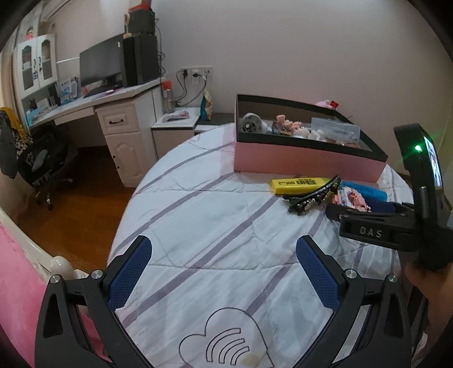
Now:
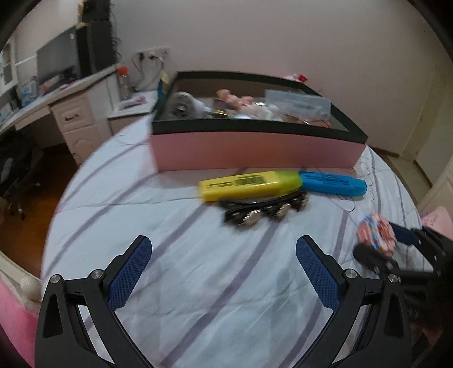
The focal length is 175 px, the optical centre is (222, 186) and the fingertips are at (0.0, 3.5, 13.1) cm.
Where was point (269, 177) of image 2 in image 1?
[319, 182]
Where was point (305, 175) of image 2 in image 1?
[342, 183]
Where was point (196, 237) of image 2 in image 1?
[272, 217]
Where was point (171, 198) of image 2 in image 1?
[250, 190]
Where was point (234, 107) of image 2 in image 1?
[289, 129]
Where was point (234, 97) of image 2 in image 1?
[288, 121]
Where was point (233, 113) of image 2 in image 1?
[289, 134]
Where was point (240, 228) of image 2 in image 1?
[301, 214]
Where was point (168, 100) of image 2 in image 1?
[240, 118]
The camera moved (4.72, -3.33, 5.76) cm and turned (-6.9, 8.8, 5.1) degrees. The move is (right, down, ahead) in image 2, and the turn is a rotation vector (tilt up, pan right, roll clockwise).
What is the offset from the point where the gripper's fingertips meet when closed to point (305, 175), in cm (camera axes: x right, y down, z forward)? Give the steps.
In image 1: (342, 183)
Lens distortion: too large to triangulate
Depth ≈ 17.3 cm
Right of the camera ≈ 9.0 cm
Down from the camera ≈ -1.2 cm
Offset = (right, down, depth) - fingertips = (9.0, -1.2, 17.3) - (0.0, 3.5, 13.1) = (9.0, -4.7, 4.2) cm
If I closed now, would that point be between the fingertips? no
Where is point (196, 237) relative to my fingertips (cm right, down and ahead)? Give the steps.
In image 1: (272, 217)
Lens distortion: too large to triangulate
Depth ≈ 13.1 cm
Right of the camera ≈ -2.0 cm
Down from the camera ≈ 4.0 cm
Offset = (right, down, depth) - fingertips = (-2.0, 4.0, 13.1) - (0.0, 3.5, 13.1) = (-2.0, 0.5, 0.0) cm
If I closed now, would that point be between the fingertips? yes
